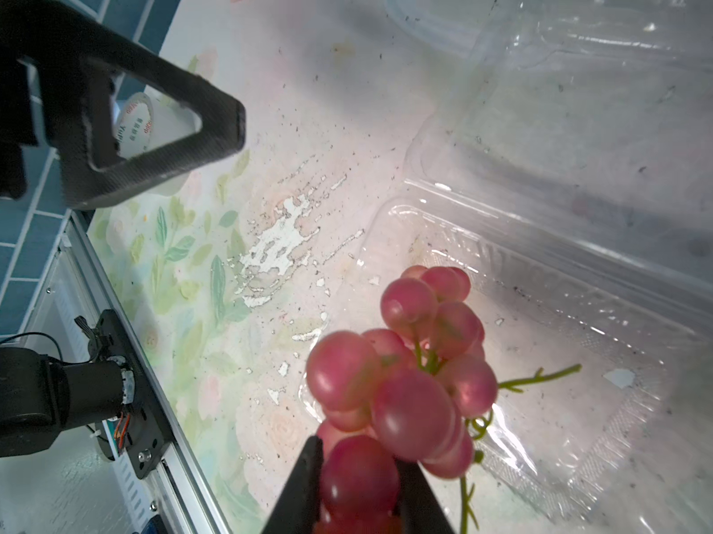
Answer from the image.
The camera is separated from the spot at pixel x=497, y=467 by 177 millimeters.
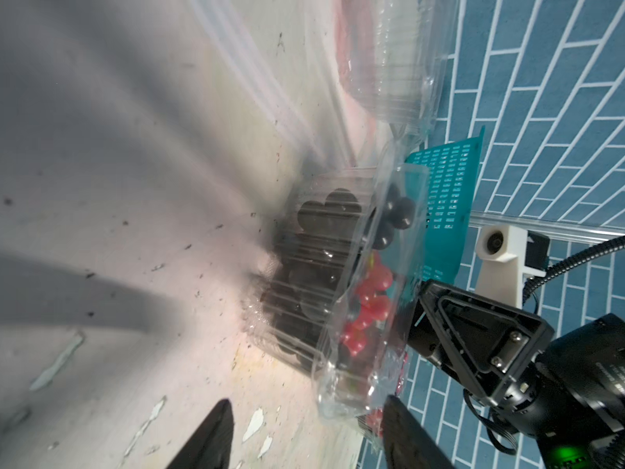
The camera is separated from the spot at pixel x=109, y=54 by 72 millimeters.
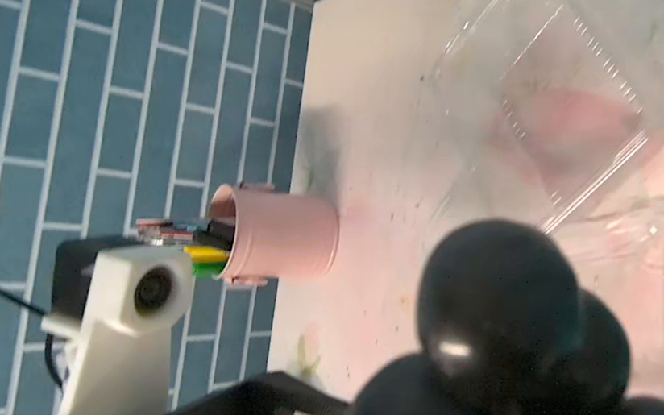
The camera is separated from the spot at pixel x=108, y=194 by 741 millimeters.
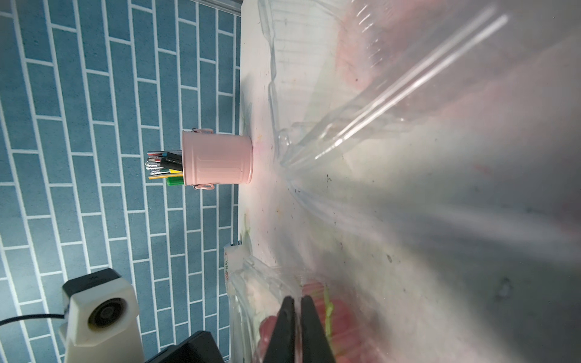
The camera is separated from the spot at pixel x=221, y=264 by 615 millimeters.
